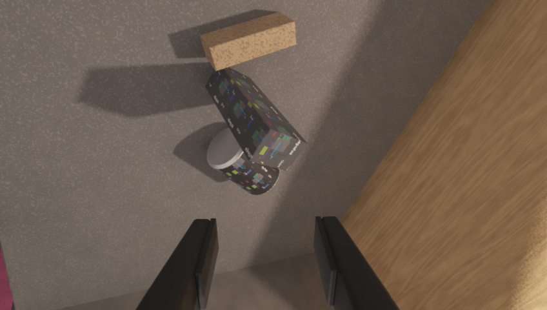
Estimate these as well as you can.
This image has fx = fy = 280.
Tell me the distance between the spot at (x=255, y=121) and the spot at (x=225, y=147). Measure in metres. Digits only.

0.145

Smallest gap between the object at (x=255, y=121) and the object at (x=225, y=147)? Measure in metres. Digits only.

0.032

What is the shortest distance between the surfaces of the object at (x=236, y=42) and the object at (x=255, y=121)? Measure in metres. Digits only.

0.010

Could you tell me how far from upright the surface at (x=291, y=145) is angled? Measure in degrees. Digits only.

90

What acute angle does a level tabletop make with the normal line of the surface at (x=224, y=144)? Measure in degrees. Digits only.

0

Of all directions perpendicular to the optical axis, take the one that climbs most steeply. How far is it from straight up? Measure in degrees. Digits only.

43

